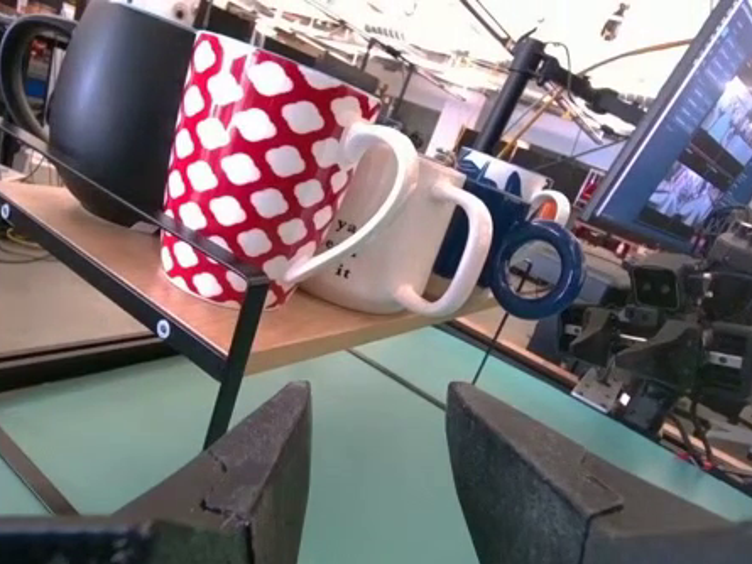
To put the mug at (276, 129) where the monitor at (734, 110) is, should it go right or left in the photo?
Right
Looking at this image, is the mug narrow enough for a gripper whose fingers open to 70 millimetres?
Nope
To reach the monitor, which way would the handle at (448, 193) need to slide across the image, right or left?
Right
